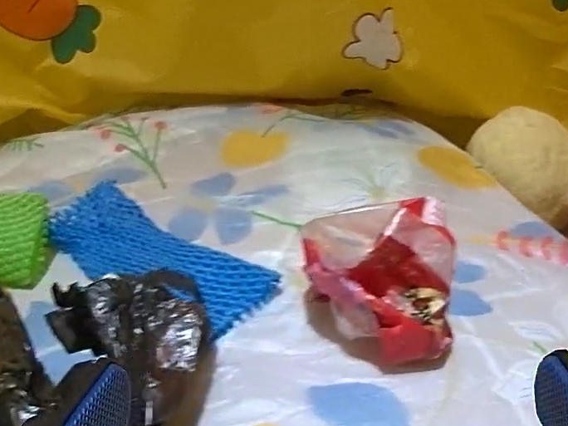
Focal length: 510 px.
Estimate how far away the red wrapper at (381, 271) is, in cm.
25.3
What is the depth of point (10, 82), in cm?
42.4
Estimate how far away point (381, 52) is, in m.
0.459
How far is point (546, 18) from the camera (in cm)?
56.1
